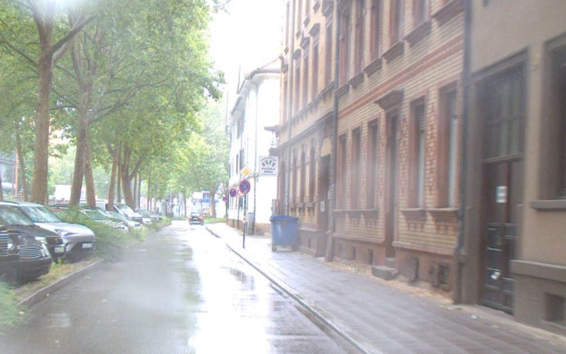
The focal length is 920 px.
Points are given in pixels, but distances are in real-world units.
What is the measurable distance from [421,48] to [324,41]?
12.0 m

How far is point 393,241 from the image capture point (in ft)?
68.7

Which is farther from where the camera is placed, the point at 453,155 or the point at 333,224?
the point at 333,224

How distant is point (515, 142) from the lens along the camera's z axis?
1385 cm

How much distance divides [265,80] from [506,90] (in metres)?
43.9

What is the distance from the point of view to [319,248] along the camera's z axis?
30231 millimetres

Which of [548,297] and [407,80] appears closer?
[548,297]

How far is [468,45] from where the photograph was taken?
595 inches

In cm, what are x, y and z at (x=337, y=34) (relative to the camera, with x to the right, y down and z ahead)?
(160, -404, 2770)

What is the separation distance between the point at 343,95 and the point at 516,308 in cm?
1432

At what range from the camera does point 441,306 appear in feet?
48.1

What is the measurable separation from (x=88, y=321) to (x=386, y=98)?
32.4 ft

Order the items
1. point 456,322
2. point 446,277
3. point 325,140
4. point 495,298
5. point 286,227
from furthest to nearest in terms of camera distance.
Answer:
point 286,227
point 325,140
point 446,277
point 495,298
point 456,322

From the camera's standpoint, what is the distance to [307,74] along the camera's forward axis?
35.8 meters

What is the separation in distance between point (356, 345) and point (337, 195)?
656 inches

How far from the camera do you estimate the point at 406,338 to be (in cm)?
1128

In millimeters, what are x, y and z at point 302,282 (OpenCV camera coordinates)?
(402, 2125, 19540)

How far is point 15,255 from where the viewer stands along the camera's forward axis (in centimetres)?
1408

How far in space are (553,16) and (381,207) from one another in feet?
33.0

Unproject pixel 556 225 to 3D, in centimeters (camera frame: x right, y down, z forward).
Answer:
(336, 57, 1161)

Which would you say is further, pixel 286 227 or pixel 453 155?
pixel 286 227

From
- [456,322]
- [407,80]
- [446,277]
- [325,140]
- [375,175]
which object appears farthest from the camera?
[325,140]

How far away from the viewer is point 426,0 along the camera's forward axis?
62.1 feet
